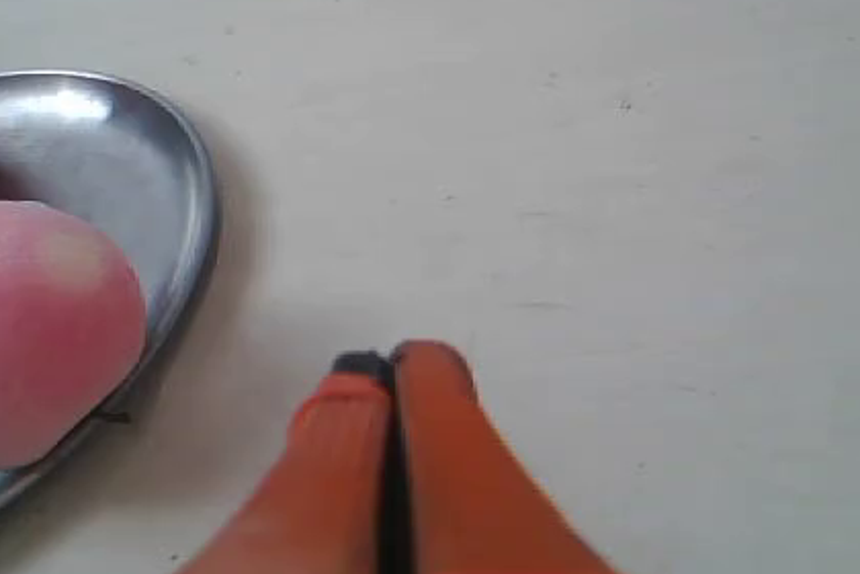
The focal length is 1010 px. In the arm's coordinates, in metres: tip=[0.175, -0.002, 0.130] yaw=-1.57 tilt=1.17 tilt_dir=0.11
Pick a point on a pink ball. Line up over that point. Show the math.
Pink ball: at (5, 329)
Going straight down, the gripper lands: below the image
Offset right in the image ≈ -0.125 m
Offset up in the image ≈ 0.096 m
Image right, in the arm's axes = (cos(yaw), sin(yaw)) = (cos(-1.57), sin(-1.57)) = (0.001, -1.000)
Image up, in the arm's axes = (-sin(yaw), cos(yaw)) = (1.000, 0.001)
Move = offset right × image right + offset up × image up = -0.125 × (0.001, -1.000) + 0.096 × (1.000, 0.001) = (0.096, 0.125) m
New position = tip + move = (0.175, -0.002) + (0.096, 0.125) = (0.271, 0.123) m
Length of the move = √(0.096² + 0.125²) = 0.158 m
Lined up before the move (within 0.02 m)? 0.158 ≥ 0.02, so no
